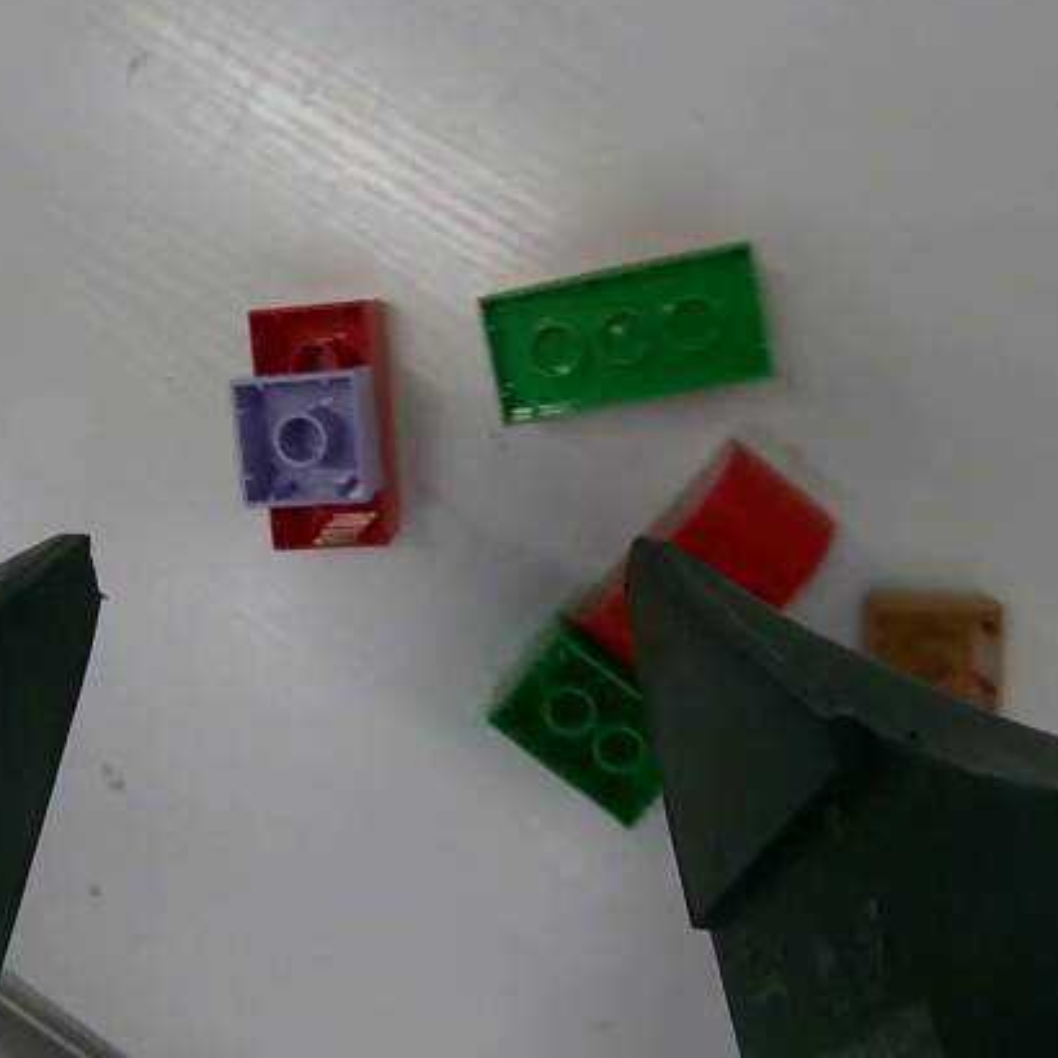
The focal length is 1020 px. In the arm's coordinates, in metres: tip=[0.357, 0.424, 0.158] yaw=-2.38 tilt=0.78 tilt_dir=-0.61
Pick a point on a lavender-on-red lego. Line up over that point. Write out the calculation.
Lavender-on-red lego: pixel (316, 455)
Spot straight below the gripper: (472, 452)
Offset right in the picture ≈ -0.033 m
Offset up in the picture ≈ 0.003 m
Picture right, in the arm's axes = (cos(yaw), sin(yaw)) = (cos(-2.38), sin(-2.38)) = (-0.724, -0.690)
Picture up, in the arm's axes = (-sin(yaw), cos(yaw)) = (0.690, -0.724)
Move = offset right × picture right + offset up × picture up = -0.033 × (-0.724, -0.690) + 0.003 × (0.690, -0.724) = (0.026, 0.021) m
Goal = tip + move = (0.357, 0.424) + (0.026, 0.021) = (0.383, 0.445) m
Length of the move = √(0.026² + 0.021²) = 0.033 m
Already lined up (within 0.02 m)? 0.033 ≥ 0.02, so no
